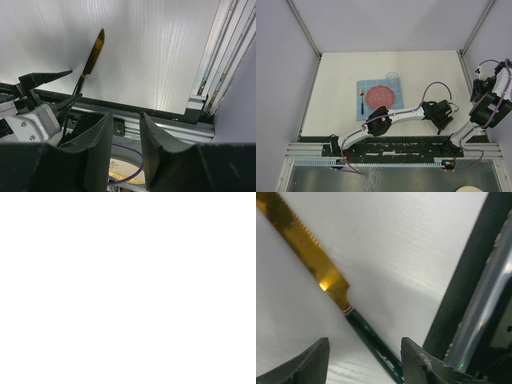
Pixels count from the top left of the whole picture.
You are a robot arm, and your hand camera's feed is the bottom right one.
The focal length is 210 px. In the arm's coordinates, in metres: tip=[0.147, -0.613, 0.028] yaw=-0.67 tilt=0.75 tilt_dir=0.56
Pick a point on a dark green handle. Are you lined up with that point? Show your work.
Dark green handle: pixel (377, 349)
Spot straight below the gripper: (362, 340)
Error right in the picture ≈ 0.011 m
Error up in the picture ≈ -0.008 m
Picture right, in the arm's axes = (cos(yaw), sin(yaw)) = (cos(-0.67), sin(-0.67)) = (0.784, -0.621)
Picture up, in the arm's axes = (-sin(yaw), cos(yaw)) = (0.621, 0.784)
Move = error right × picture right + error up × picture up = 0.011 × (0.784, -0.621) + (-0.008) × (0.621, 0.784) = (0.004, -0.013) m
New position = tip + move = (0.147, -0.613) + (0.004, -0.013) = (0.151, -0.626) m
Distance to move = √(0.004² + (-0.013)²) = 0.014 m
Lined up (within 0.02 m)? 0.014 < 0.02, so yes
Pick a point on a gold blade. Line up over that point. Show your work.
Gold blade: pixel (301, 241)
Spot straight below the gripper: (362, 340)
Error right in the picture ≈ -0.039 m
Error up in the picture ≈ 0.066 m
Picture right, in the arm's axes = (cos(yaw), sin(yaw)) = (cos(-0.67), sin(-0.67)) = (0.784, -0.621)
Picture up, in the arm's axes = (-sin(yaw), cos(yaw)) = (0.621, 0.784)
Move = error right × picture right + error up × picture up = -0.039 × (0.784, -0.621) + 0.066 × (0.621, 0.784) = (0.010, 0.076) m
New position = tip + move = (0.147, -0.613) + (0.010, 0.076) = (0.157, -0.537) m
Distance to move = √(0.010² + 0.076²) = 0.077 m
Lined up to begin with (within 0.02 m)? 0.077 ≥ 0.02, so no
